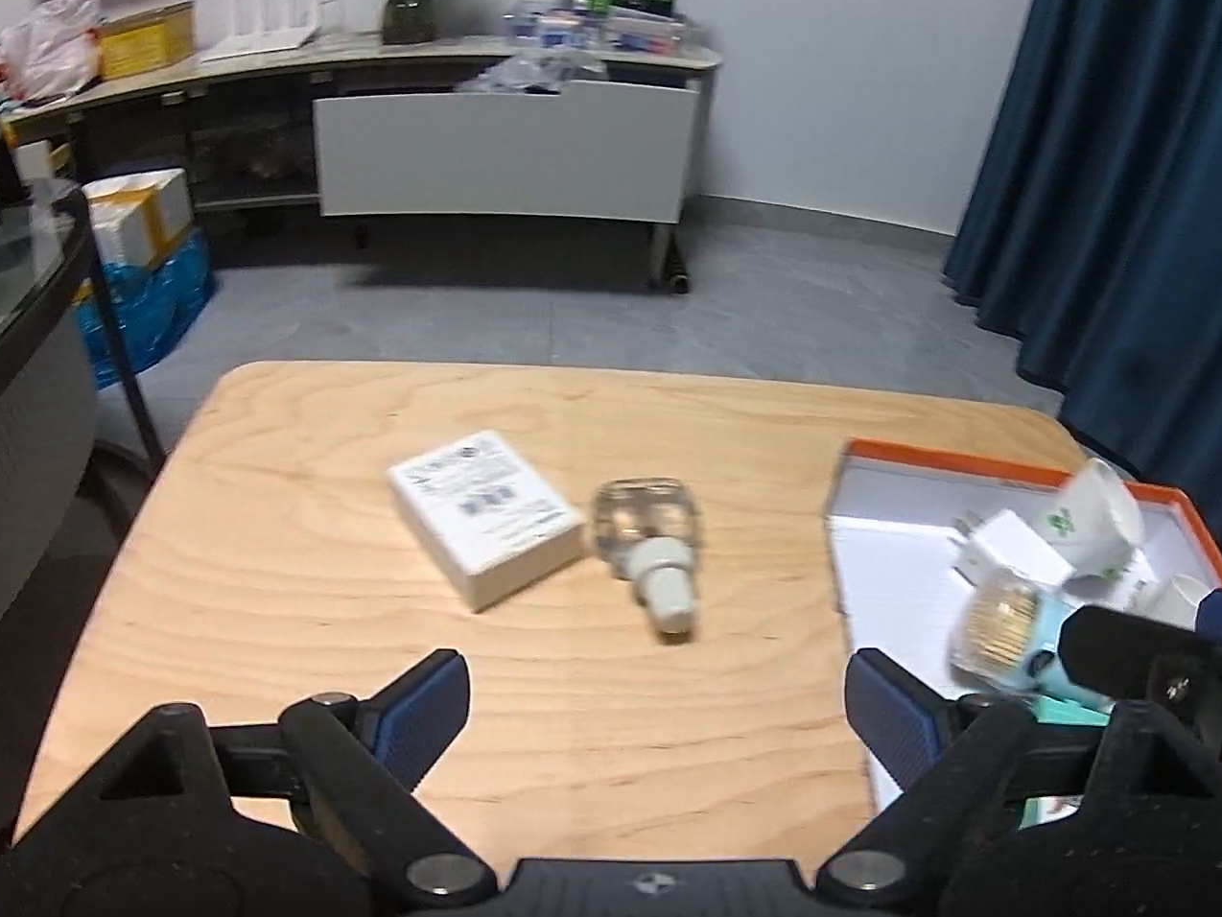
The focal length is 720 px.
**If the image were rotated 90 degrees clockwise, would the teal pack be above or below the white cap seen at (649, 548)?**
below

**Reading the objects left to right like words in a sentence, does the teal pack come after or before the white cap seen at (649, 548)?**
after

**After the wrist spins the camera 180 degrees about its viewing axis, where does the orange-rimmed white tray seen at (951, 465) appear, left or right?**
left

